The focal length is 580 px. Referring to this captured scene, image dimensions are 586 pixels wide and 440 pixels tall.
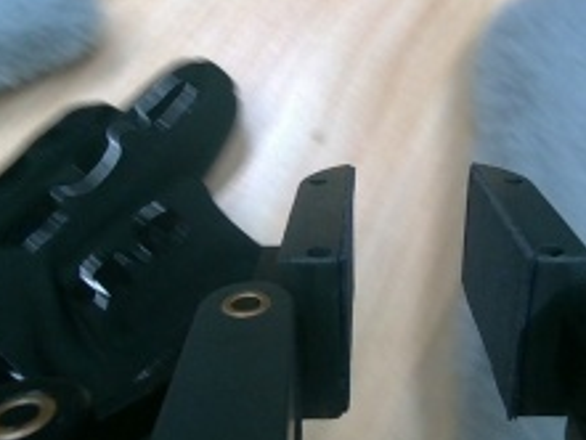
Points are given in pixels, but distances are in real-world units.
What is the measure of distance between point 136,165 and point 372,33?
91 mm

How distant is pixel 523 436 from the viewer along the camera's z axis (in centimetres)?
13.5

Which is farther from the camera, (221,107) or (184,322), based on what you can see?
(221,107)

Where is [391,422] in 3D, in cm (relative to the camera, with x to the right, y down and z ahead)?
(2.5, 5.2, 14.5)

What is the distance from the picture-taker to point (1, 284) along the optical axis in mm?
151

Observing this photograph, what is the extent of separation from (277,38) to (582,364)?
0.502ft

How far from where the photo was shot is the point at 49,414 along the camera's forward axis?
0.207 ft

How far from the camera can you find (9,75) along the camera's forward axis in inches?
7.15

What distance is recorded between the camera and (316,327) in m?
0.084

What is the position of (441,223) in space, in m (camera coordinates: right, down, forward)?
(0.044, 0.001, 0.165)

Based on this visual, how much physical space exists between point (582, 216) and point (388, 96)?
0.071 m

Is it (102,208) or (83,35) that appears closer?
(102,208)

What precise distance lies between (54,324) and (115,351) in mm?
17

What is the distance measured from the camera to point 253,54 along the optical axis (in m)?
0.194

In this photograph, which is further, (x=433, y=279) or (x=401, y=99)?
(x=401, y=99)

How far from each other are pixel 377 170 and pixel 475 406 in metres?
0.073

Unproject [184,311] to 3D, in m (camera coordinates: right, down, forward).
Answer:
(-0.026, 0.022, 0.146)

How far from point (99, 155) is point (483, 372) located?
11.7 cm

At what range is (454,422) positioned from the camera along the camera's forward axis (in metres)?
0.143

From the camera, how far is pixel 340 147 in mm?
178

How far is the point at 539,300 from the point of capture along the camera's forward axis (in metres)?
0.077
